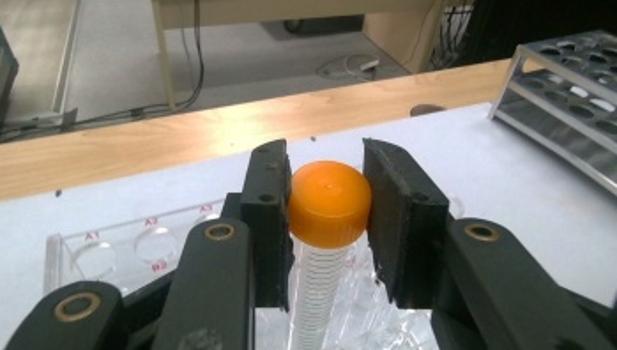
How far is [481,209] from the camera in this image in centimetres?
28.6

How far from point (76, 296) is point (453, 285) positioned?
0.065 m

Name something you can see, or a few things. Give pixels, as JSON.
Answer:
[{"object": "orange-capped clear tube", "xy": [329, 209]}, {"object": "clear plastic rack", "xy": [115, 251]}]

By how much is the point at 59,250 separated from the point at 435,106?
1.241 feet

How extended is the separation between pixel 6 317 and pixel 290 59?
1.866 m

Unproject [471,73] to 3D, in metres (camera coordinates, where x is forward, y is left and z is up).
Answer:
(0.488, -0.202, 0.127)

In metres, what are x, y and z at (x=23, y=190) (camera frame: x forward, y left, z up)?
(0.287, 0.224, -0.012)

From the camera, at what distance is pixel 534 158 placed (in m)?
0.336

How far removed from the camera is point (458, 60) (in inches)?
56.46

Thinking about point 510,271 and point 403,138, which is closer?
point 510,271

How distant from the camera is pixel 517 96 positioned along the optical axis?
358mm

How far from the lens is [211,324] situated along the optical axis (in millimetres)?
51

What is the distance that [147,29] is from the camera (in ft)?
6.916

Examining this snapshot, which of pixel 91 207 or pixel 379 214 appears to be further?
pixel 91 207

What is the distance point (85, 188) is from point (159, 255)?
0.514ft

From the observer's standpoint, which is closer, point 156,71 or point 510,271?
point 510,271

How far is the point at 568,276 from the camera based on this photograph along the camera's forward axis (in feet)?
0.815

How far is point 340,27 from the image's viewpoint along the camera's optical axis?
7.559 feet
